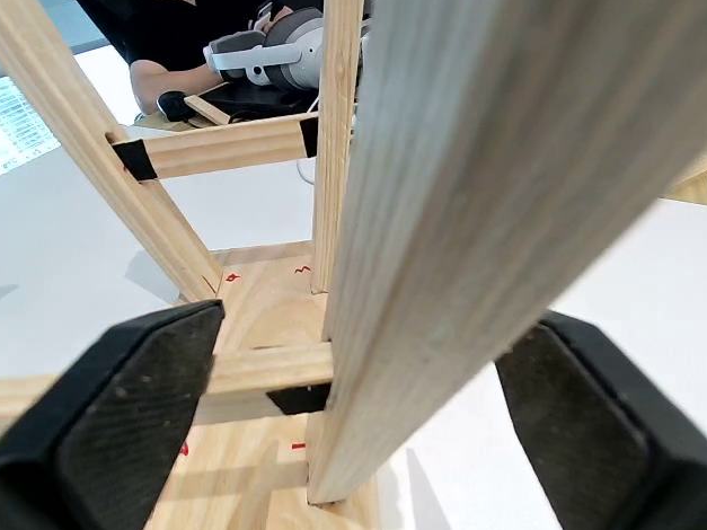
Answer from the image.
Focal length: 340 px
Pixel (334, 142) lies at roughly 0.212m from the camera.
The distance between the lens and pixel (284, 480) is 0.179m.
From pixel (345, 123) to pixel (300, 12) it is 0.540m.
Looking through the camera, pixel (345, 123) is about 0.208m away.
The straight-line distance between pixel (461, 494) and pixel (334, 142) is 0.210m.
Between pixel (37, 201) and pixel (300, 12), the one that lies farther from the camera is pixel (300, 12).
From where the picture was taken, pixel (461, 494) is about 0.174m away.
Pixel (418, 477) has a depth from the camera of 0.181m.
